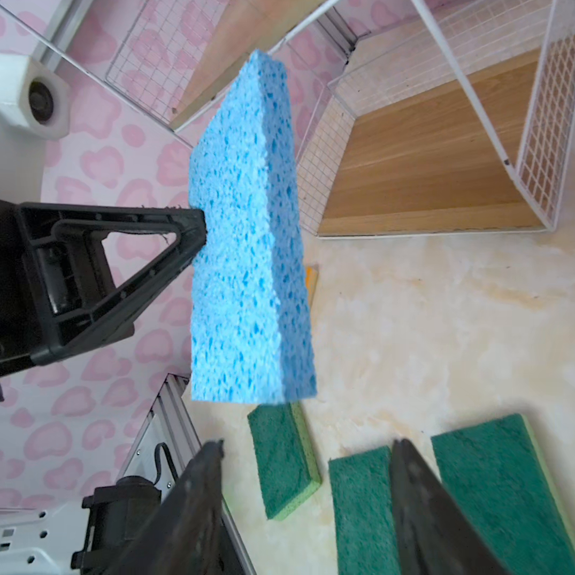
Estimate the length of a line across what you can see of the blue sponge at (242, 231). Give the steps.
Physical size ≈ 11.7 cm
Endpoints: (232, 84), (255, 402)
Size in the image = √((255 − 232)² + (402 − 84)²) = 319 px
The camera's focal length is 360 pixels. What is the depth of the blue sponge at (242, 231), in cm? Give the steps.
Depth = focal length × physical size / size in the image = 360 × 11.7 / 319 = 13.2 cm
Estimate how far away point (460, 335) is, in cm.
32.2
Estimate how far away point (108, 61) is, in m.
0.563
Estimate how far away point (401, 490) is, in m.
0.081
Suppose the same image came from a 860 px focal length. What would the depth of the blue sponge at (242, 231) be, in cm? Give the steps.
Depth = focal length × physical size / size in the image = 860 × 11.7 / 319 = 31.5 cm
